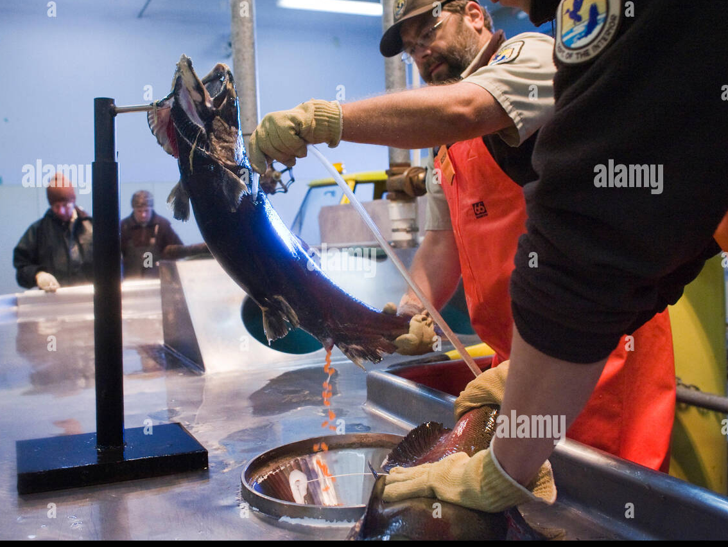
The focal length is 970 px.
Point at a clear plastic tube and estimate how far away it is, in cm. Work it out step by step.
Location: (397, 261)
Opposite edges: (311, 144), (477, 375)
Apparent span = sqrt((477 - 311)^2 + (375 - 144)^2) = 284 px
Real span ≈ 45.6 cm
Depth = focal length * real span / apparent span = 970 * 45.6 / 284 = 155.7 cm
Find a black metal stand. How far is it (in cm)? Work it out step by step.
Location: (110, 430)
Opposite edges: (104, 480), (110, 99)
Apparent span = sqrt((110 - 104)^2 + (480 - 99)^2) = 381 px
Real span ≈ 62.1 cm
Depth = focal length * real span / apparent span = 970 * 62.1 / 381 = 158.1 cm
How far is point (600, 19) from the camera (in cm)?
108.6
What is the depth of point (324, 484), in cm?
164.3
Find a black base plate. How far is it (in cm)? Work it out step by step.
Location: (105, 465)
Opposite edges: (17, 468), (204, 448)
Apparent span = sqrt((204 - 17)^2 + (468 - 448)^2) = 188 px
Real span ≈ 29.8 cm
Depth = focal length * real span / apparent span = 970 * 29.8 / 188 = 153.8 cm
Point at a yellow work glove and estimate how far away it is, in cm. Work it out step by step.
Location: (469, 483)
Opposite edges: (386, 480), (554, 486)
Apparent span = sqrt((554 - 386)^2 + (486 - 480)^2) = 168 px
Real span ≈ 21.5 cm
Depth = focal length * real span / apparent span = 970 * 21.5 / 168 = 124.1 cm
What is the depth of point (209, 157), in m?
1.648
